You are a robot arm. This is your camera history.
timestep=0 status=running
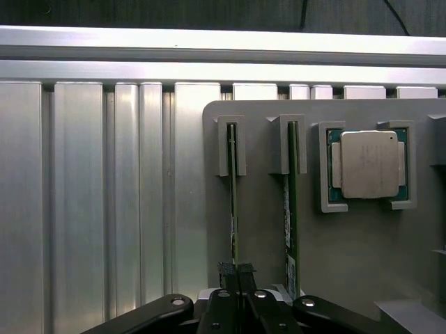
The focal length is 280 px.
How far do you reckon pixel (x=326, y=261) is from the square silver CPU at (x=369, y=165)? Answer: 7.0 cm
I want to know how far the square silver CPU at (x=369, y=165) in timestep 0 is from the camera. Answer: 17.3 cm
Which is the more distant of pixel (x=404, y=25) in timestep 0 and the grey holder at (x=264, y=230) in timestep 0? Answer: pixel (x=404, y=25) in timestep 0
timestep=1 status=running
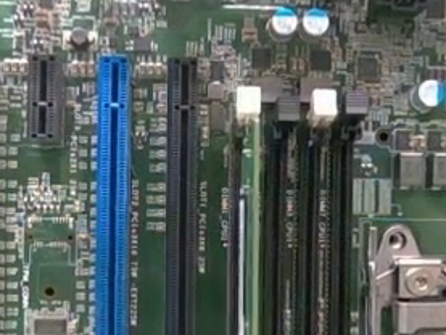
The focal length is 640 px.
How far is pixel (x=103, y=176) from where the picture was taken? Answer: 18.6 cm
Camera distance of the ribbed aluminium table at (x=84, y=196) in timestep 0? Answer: 18.2 cm
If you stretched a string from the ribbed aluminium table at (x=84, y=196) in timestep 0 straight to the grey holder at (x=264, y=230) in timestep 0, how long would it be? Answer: 12.3 cm
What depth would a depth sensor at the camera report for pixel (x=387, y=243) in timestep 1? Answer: 19.8 cm
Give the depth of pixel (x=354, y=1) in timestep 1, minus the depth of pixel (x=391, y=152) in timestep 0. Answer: 3.1 cm
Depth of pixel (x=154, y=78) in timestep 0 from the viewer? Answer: 18.6 cm
